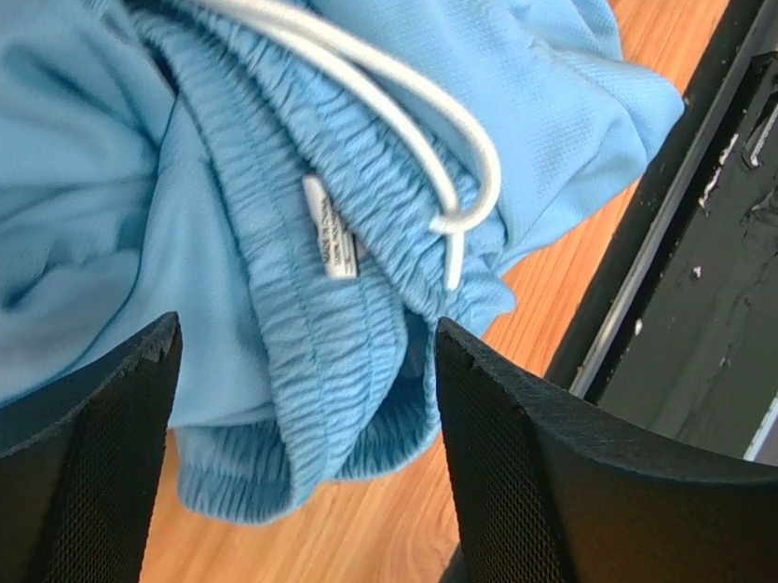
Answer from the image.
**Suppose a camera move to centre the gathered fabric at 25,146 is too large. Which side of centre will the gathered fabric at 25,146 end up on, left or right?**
Right

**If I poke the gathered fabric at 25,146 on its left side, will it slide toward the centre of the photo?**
Yes

